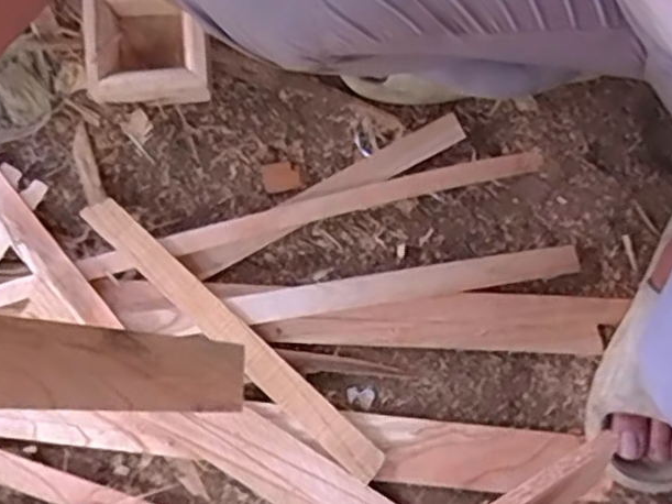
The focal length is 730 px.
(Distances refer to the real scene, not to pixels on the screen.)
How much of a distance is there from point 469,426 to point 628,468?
13.9 cm

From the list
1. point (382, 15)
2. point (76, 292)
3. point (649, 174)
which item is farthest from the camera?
point (649, 174)

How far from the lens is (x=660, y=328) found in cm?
61.1

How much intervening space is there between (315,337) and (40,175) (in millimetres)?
319

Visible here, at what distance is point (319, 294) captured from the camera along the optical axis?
70.0 centimetres

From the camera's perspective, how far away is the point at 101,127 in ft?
2.407

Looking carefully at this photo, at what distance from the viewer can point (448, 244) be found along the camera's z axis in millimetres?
736

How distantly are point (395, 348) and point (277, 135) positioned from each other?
0.814ft

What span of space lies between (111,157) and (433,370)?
38.7 cm

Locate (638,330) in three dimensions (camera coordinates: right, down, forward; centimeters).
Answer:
(26.4, 6.9, 65.3)

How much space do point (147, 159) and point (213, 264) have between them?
0.131 m

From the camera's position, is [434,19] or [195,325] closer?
[434,19]

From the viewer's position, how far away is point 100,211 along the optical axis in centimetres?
69.2

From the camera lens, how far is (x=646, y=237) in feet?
2.418

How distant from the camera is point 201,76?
71.4 cm

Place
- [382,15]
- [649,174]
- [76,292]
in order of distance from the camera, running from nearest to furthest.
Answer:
1. [382,15]
2. [76,292]
3. [649,174]

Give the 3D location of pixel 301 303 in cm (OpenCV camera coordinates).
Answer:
(-3.3, 4.9, 69.9)

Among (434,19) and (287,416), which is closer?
(434,19)

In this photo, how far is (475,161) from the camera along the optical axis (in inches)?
29.53

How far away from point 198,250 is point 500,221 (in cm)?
30.6

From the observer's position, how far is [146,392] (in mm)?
506

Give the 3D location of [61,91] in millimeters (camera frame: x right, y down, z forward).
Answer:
(-281, -163, 727)

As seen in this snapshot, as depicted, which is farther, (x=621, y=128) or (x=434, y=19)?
(x=621, y=128)
